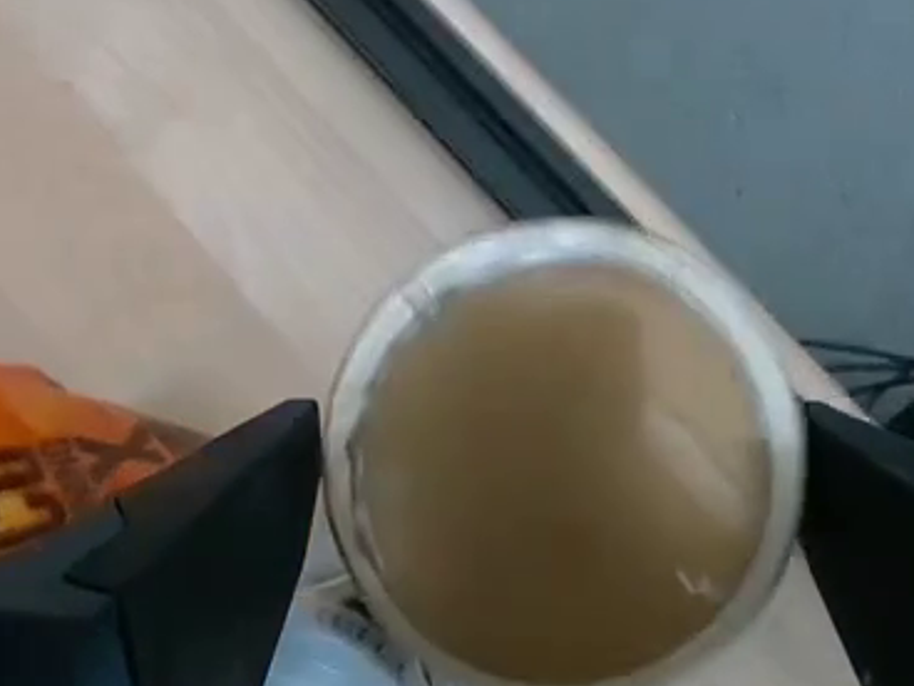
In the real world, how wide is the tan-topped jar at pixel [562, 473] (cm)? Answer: Approx. 6 centimeters.
